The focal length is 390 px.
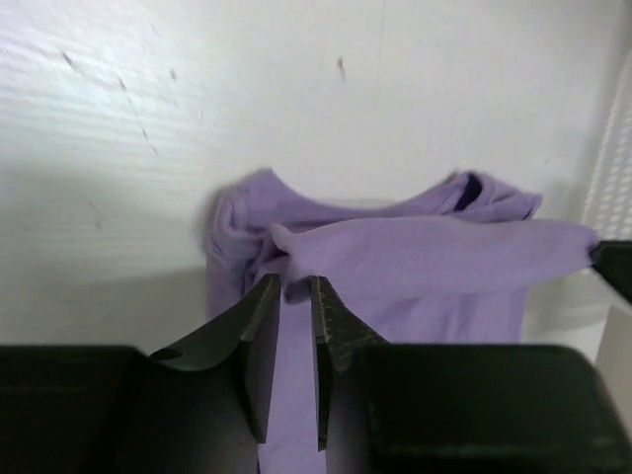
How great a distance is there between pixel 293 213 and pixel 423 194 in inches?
4.14

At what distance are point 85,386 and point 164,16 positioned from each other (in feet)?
0.51

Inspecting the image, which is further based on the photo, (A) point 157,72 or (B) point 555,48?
(B) point 555,48

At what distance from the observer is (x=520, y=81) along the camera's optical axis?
0.30 meters

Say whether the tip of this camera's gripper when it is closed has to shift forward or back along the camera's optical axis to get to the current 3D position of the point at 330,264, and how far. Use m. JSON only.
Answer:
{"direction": "forward", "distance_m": 0.042}

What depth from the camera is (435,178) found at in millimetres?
264

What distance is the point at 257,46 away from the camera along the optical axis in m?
0.17

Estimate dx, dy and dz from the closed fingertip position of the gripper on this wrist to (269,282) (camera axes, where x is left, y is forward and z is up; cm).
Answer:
(0.8, -1.8, 0.3)

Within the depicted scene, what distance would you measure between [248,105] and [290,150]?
0.03 m

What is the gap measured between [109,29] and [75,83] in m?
0.02

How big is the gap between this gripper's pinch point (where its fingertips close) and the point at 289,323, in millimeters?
64

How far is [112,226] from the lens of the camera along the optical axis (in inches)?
5.98

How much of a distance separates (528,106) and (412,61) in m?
0.15

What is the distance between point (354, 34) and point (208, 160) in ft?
0.34

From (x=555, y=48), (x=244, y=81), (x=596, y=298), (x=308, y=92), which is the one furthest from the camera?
(x=596, y=298)

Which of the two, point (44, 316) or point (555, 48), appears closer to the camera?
point (44, 316)

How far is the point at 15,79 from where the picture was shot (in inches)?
4.95

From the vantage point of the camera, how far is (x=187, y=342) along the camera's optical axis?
83 millimetres

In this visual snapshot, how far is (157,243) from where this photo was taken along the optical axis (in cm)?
16.4

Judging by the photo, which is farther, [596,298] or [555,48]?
[596,298]

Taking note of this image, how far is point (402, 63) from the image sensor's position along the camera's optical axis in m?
0.22

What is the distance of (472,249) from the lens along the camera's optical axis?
0.24 meters

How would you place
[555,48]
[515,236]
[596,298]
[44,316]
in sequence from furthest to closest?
1. [596,298]
2. [555,48]
3. [515,236]
4. [44,316]

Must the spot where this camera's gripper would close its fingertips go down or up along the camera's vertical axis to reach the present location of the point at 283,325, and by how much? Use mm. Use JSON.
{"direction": "down", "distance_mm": 28}

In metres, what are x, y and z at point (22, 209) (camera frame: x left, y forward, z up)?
(0.100, 0.134, 0.011)

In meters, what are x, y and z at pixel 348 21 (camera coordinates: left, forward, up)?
(-0.020, 0.196, 0.112)

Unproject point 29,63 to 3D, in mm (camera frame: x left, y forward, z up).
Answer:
(92, 127, 59)
